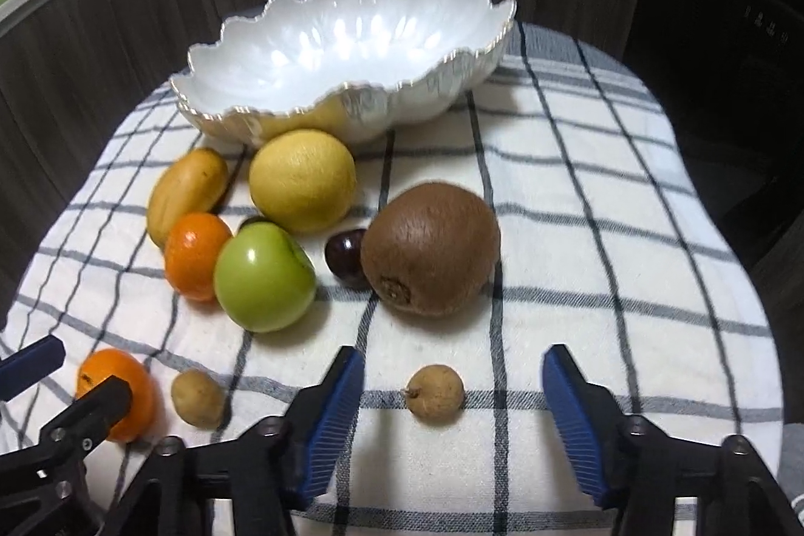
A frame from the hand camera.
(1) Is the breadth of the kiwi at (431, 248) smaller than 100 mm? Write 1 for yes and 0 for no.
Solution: 1
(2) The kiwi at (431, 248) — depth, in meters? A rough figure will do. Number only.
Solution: 0.14
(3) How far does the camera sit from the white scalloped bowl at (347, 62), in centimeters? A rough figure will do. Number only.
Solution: 32
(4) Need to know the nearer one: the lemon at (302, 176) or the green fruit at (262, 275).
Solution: green fruit
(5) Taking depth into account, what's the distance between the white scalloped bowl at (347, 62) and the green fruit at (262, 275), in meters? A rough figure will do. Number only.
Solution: 0.26
